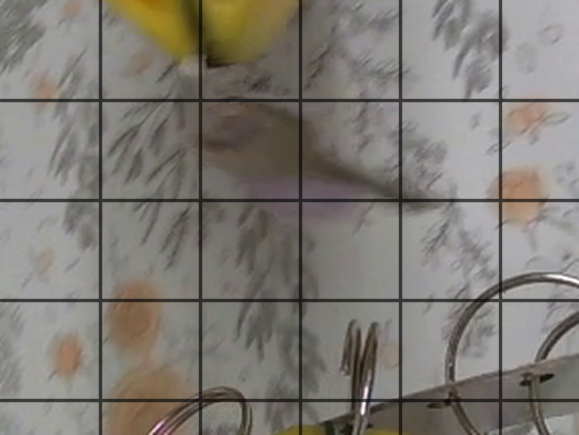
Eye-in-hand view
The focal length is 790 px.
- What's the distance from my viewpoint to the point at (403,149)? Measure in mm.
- 279 millimetres
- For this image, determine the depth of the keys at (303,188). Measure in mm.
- 295 millimetres
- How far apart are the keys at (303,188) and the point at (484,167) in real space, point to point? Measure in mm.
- 69 millimetres
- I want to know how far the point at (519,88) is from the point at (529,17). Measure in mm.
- 27 millimetres
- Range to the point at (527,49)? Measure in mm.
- 263 millimetres
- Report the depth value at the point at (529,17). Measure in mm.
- 266 millimetres
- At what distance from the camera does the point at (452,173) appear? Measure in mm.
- 266 millimetres
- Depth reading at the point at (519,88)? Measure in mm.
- 261 millimetres
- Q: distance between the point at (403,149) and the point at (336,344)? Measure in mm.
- 72 millimetres
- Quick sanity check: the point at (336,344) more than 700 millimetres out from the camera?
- no
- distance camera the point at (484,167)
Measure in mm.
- 260 millimetres
